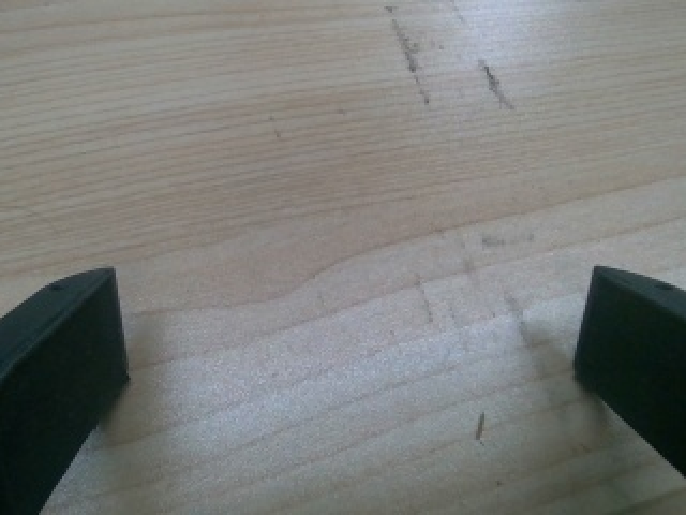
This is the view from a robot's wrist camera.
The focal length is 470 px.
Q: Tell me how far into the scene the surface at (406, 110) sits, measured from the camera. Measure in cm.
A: 13.1
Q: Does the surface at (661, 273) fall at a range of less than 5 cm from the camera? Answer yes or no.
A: no
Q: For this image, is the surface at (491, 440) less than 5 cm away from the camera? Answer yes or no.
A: no
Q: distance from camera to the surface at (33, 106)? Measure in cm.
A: 12.3
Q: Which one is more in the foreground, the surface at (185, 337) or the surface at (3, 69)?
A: surface at (185, 337)
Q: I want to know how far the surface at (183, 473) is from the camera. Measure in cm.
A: 8.7
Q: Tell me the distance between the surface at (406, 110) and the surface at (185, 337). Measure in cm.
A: 8.5
